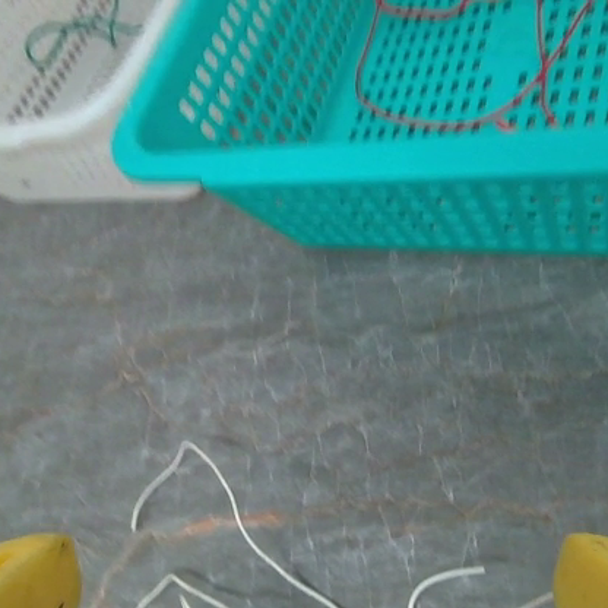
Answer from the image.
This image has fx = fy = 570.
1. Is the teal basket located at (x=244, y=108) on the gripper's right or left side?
left
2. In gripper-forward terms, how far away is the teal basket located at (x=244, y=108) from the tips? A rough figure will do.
about 0.24 metres
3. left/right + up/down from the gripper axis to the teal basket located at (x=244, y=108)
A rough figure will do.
left by 0.04 metres, up by 0.05 metres
